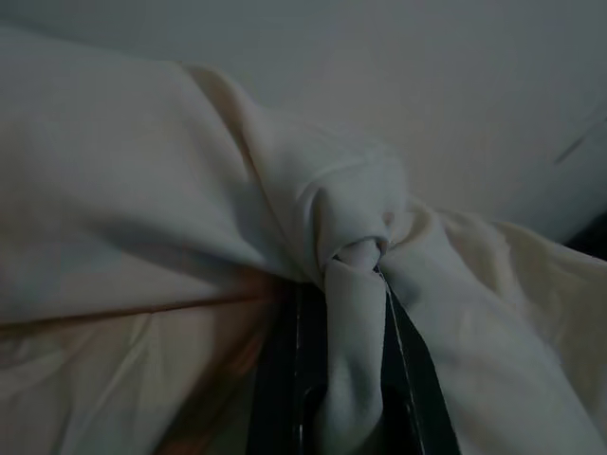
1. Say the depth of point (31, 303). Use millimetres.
About 85 mm.
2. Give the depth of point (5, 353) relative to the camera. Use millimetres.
Close to 89 mm.
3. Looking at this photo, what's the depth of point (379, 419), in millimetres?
Depth: 66 mm.
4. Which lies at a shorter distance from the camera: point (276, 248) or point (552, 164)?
Point (276, 248) is nearer.
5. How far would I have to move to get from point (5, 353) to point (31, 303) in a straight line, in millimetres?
It's about 15 mm.
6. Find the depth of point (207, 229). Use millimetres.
Point (207, 229) sits about 87 mm away.
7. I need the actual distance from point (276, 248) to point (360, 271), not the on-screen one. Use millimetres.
Roughly 21 mm.
